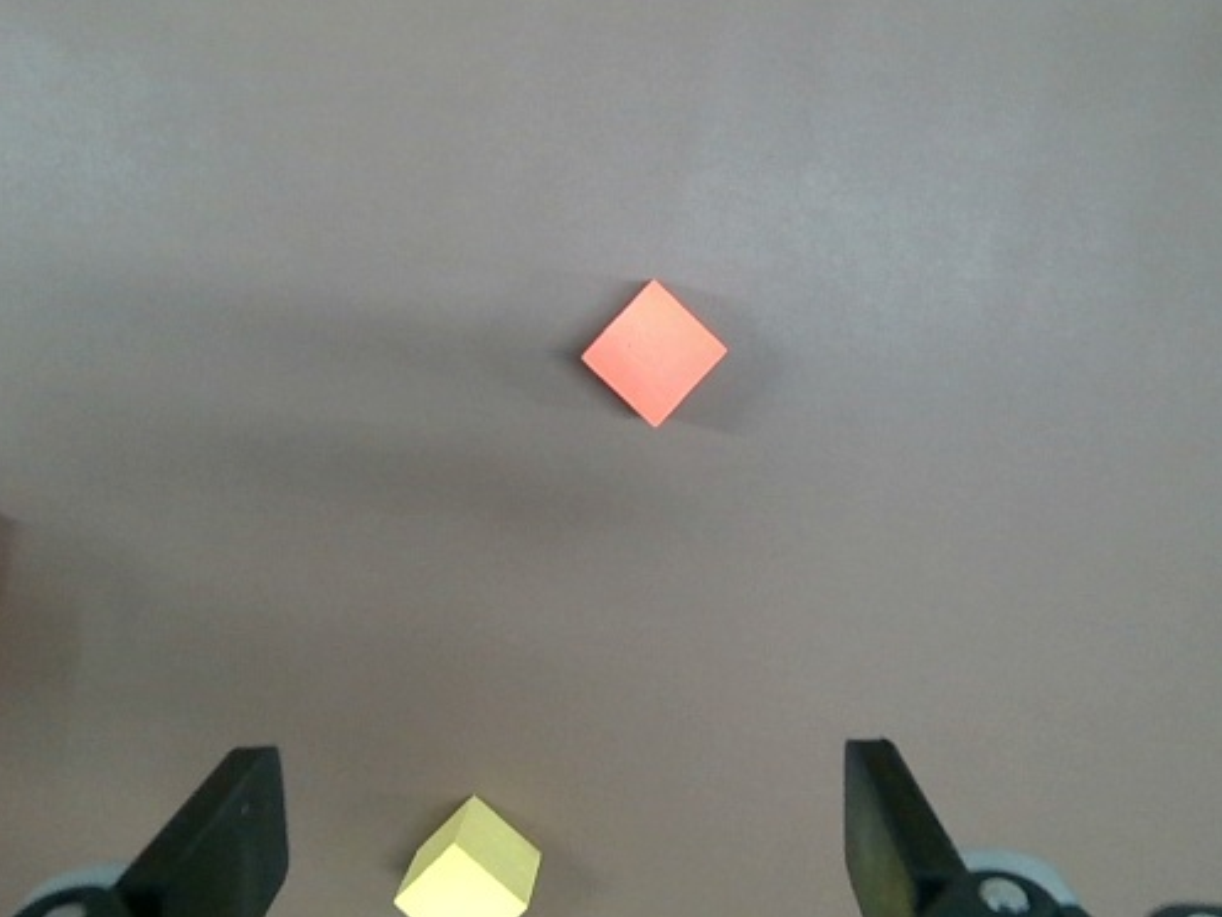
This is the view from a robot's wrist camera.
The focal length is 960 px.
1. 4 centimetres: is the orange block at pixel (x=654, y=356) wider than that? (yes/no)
yes
